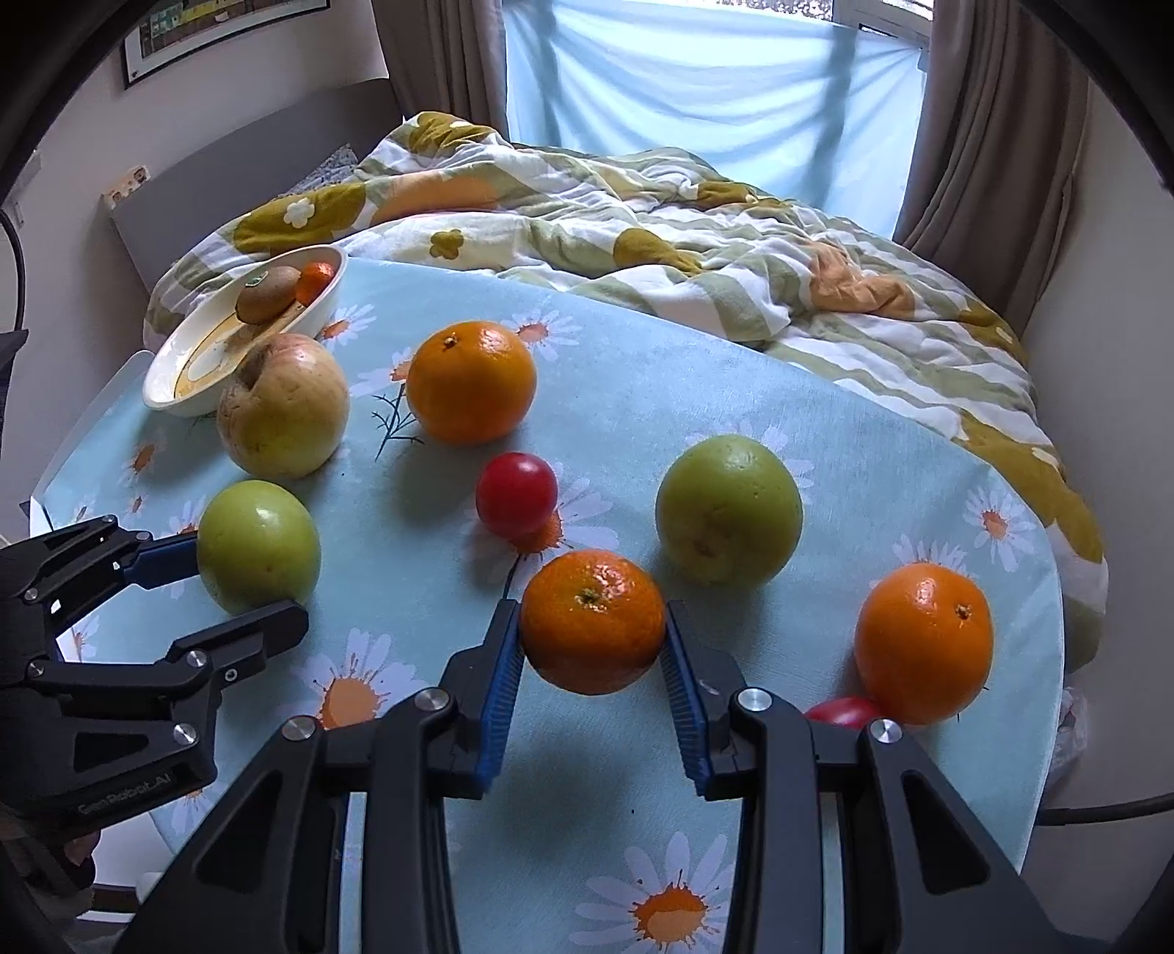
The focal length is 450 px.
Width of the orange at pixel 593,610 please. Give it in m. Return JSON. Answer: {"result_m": 0.034}
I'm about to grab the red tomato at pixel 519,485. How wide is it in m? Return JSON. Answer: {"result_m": 0.030}
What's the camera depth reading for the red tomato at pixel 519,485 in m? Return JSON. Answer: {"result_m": 0.160}
